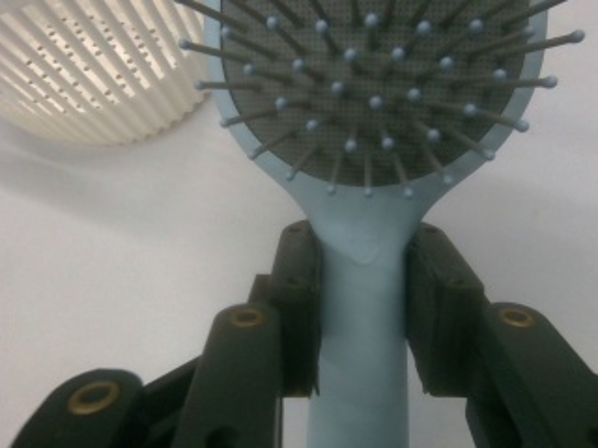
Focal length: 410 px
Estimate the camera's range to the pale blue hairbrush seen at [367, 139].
About 8.0 centimetres from the camera.
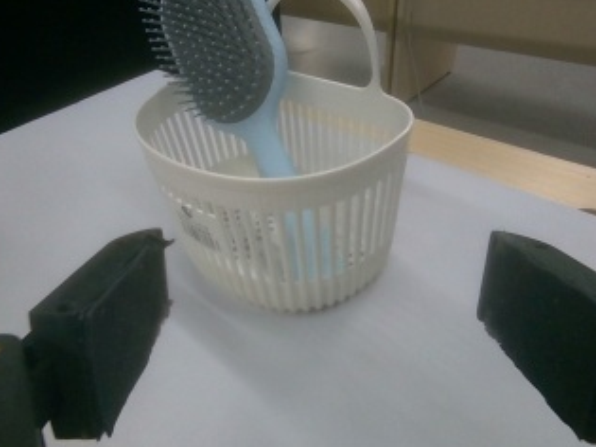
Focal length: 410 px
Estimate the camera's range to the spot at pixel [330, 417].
About 20.0 centimetres from the camera.
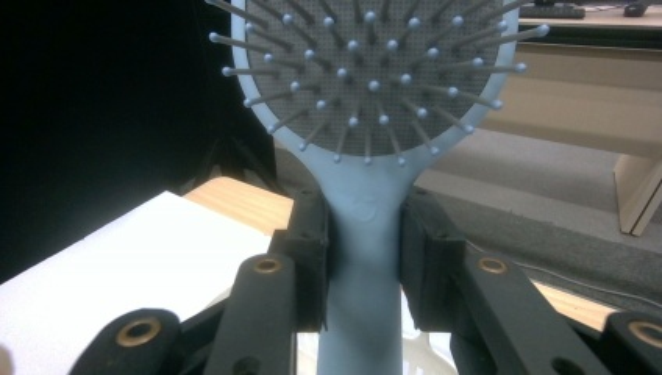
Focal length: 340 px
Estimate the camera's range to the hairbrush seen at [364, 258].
About 9.0 centimetres from the camera.
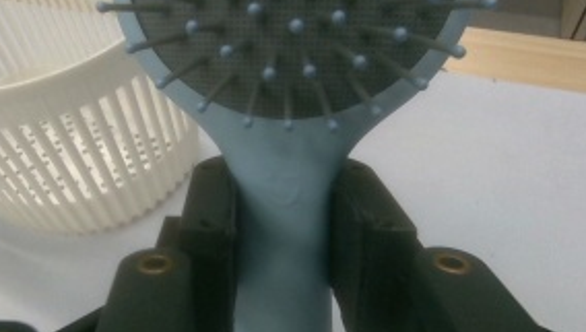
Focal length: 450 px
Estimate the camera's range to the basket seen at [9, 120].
About 15.9 centimetres from the camera.
